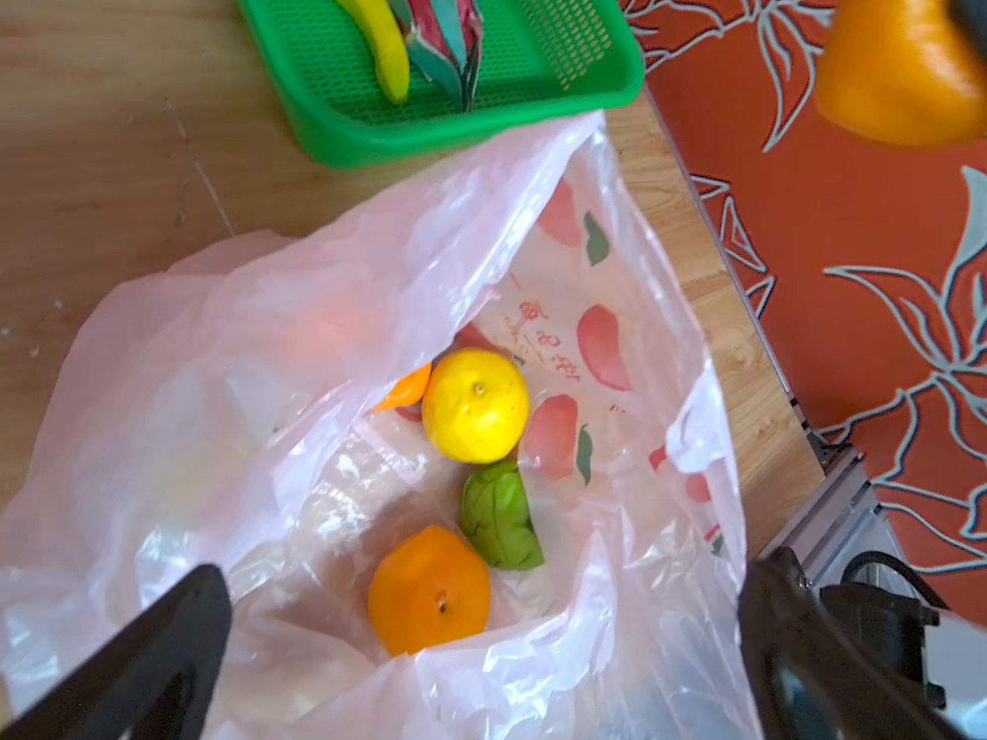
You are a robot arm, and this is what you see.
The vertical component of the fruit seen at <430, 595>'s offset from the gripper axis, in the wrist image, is twenty centimetres down.
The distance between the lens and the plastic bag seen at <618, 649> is twenty-seven centimetres.
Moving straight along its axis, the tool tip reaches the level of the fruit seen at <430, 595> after fourteen centimetres.
